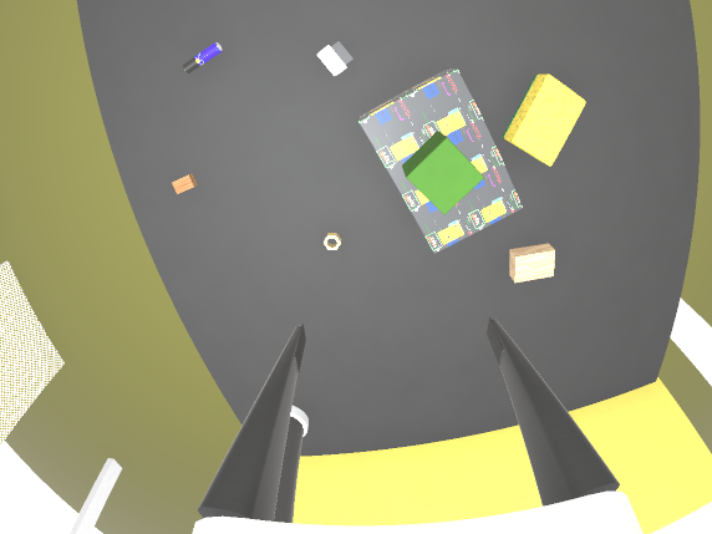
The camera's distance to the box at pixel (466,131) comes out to 0.35 m.
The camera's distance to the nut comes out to 0.48 m.
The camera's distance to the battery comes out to 0.37 m.
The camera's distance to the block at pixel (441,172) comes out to 0.32 m.
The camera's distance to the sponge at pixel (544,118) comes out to 0.38 m.
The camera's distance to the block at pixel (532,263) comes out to 0.47 m.
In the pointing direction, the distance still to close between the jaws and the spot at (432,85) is 0.22 m.
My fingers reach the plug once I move 0.05 m to the left, 0.14 m up and 0.29 m forward.
